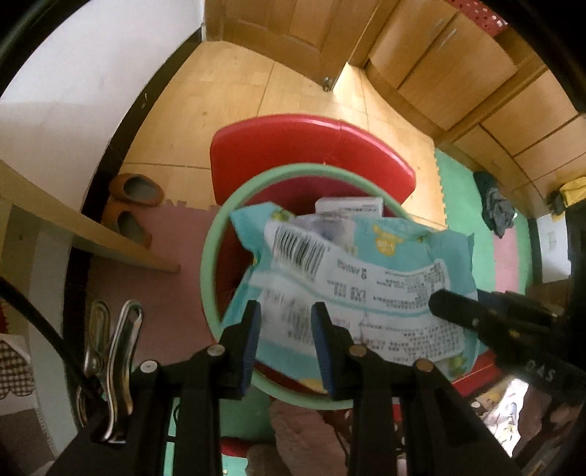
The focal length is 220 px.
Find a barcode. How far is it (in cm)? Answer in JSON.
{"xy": [302, 250], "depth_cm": 13.9}
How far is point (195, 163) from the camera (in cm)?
70.7
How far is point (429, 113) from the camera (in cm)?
81.4
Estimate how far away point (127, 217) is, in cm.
59.4
